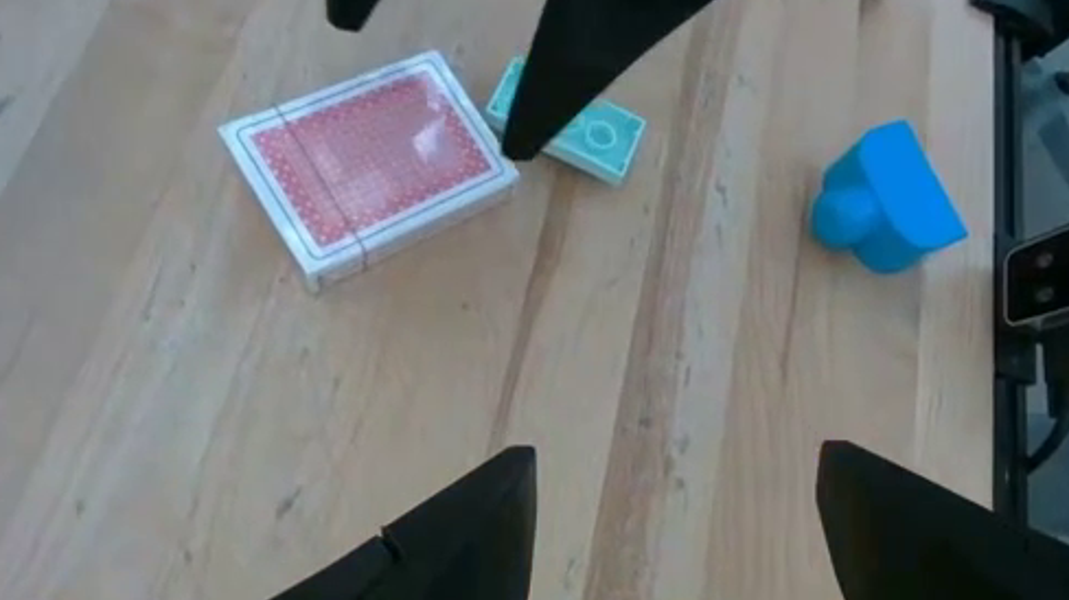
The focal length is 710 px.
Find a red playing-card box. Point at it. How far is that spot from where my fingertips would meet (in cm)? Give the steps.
Where the fingertips would meet: at (674, 467), depth ≈ 11.0 cm
Red playing-card box: at (371, 163), depth ≈ 26.6 cm
Forward = object depth - fingertip depth = 26.6 - 11.0 = 15.6 cm
Right of the fingertips ≈ -9.9 cm
Down from the fingertips ≈ -8.7 cm
Distance = sqrt(forward^2 + right^2 + down^2) = sqrt(15.6^2 + (-9.9)^2 + (-8.7)^2) = 20.4 cm
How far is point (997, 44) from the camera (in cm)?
42.0
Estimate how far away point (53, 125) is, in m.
0.254
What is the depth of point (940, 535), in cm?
7.3
